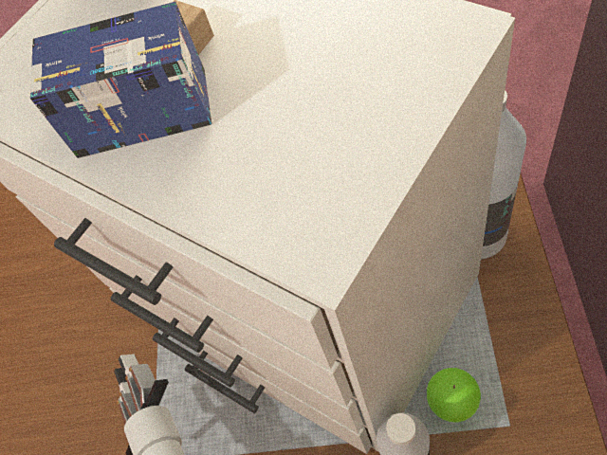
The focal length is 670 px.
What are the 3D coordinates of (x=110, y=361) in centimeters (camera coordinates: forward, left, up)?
(99.0, 28.6, -19.9)

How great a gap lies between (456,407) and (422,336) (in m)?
0.12

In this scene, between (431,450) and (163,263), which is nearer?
(163,263)

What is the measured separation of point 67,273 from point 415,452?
63.9 cm

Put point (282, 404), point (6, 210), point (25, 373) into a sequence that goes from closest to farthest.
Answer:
1. point (282, 404)
2. point (25, 373)
3. point (6, 210)

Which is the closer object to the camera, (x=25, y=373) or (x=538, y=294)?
(x=538, y=294)

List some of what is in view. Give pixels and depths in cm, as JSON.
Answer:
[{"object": "bottle", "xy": [402, 436], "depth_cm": 69.1}, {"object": "box", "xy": [120, 81], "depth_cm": 48.2}]

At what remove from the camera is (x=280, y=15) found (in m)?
0.59

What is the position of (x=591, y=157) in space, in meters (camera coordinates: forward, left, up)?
(1.318, -0.568, 0.137)

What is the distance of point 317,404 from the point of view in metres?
0.74

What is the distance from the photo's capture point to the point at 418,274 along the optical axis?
0.62m

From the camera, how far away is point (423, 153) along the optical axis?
0.49 m

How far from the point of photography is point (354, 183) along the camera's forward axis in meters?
0.49

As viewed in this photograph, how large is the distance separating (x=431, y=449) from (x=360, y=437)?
0.437 feet

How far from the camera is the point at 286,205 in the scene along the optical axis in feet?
1.61

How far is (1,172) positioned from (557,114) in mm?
1532

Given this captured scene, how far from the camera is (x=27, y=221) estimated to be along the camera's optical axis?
1144mm

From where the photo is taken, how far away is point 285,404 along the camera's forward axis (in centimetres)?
89.1
